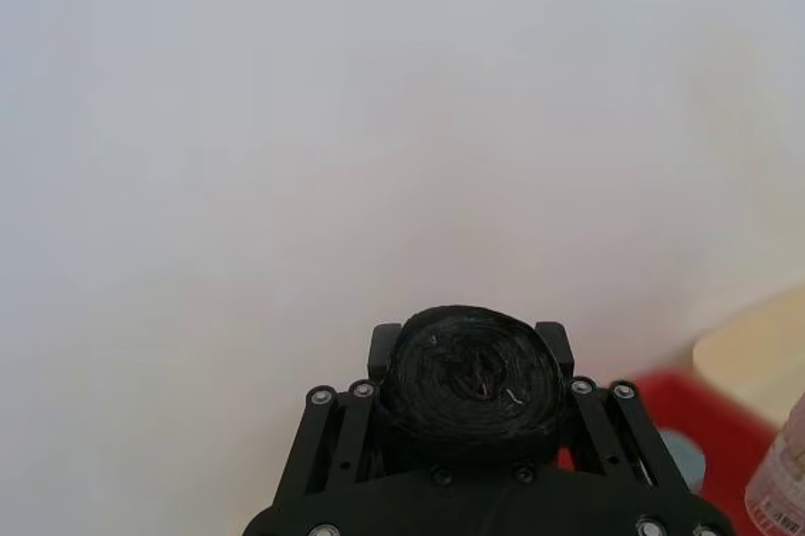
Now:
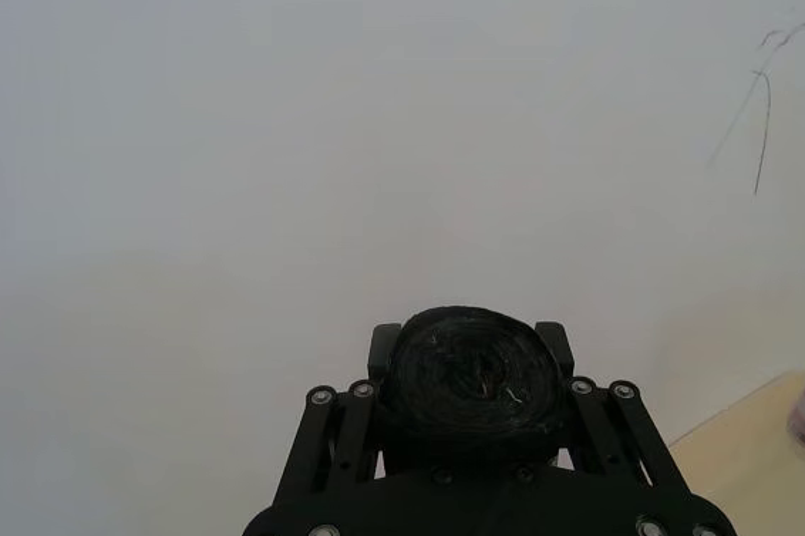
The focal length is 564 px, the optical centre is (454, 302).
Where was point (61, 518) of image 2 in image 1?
[125, 311]
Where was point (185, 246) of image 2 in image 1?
[250, 15]
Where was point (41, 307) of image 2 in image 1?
[97, 69]
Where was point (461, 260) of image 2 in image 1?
[546, 76]
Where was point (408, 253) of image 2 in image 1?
[490, 59]
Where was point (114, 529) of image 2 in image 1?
[177, 332]
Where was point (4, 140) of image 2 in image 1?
out of view
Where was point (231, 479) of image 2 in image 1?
[294, 295]
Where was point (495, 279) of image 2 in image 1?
[581, 105]
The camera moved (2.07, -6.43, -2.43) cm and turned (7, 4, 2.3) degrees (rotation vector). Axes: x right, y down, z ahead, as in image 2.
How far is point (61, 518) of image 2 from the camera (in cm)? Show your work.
In image 1: (125, 311)
Lens distortion: small
Corrected for the turn = (125, 311) rotated by (-7, -4, -2.3) degrees = (68, 397)
Shift in y = 397 - 518 = -121 px
Pixels from centre = 397 - 302 = 95 px
Depth = (focal length * move down - pixels from centre * move ahead) / shift = (564 * (-6.43) - 95 * (-2.43)) / (-121) = (-3626.52 - (-230.85)) / (-121) = -3395.67 / (-121) = 28.1 cm
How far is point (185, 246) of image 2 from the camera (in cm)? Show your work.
In image 1: (250, 15)
Lens distortion: small
Corrected for the turn = (250, 15) rotated by (-7, -4, -2.3) degrees = (206, 99)
Shift in y = 99 - 246 = -147 px
Pixels from centre = 99 - 302 = -203 px
Depth = (focal length * move down - pixels from centre * move ahead) / shift = (564 * (-6.43) - (-203) * (-2.43)) / (-147) = (-3626.52 - 493.29) / (-147) = -4119.81 / (-147) = 28.0 cm
